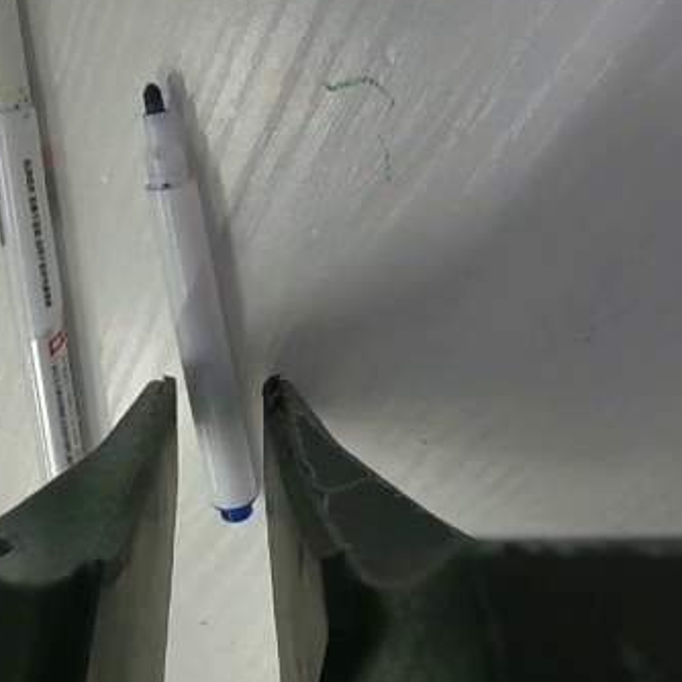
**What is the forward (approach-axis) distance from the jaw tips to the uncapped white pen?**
0.012 m.

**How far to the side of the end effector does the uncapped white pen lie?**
0.005 m left.

